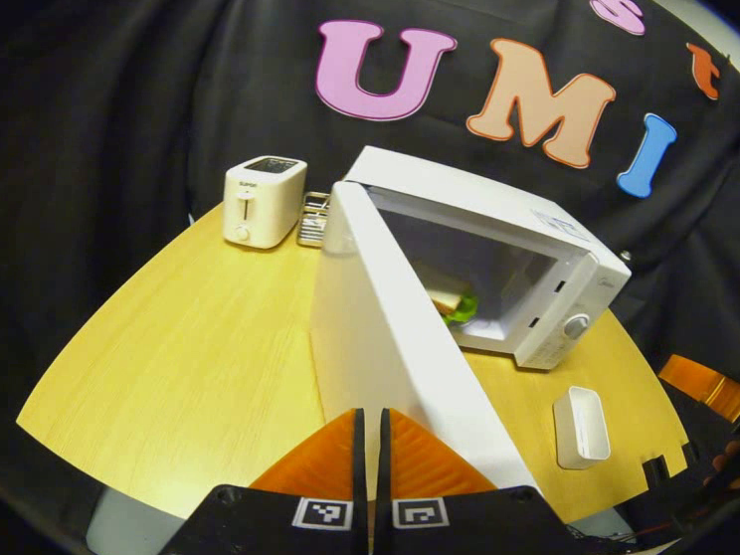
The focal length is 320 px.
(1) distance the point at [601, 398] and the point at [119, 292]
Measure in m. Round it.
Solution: 0.85
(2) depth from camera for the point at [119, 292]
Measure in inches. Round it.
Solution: 16
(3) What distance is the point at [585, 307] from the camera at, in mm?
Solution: 378
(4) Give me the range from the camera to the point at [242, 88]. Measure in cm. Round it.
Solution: 63
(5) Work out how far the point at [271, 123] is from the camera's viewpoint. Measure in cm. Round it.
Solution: 70
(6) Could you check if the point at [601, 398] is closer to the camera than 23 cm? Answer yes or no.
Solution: no
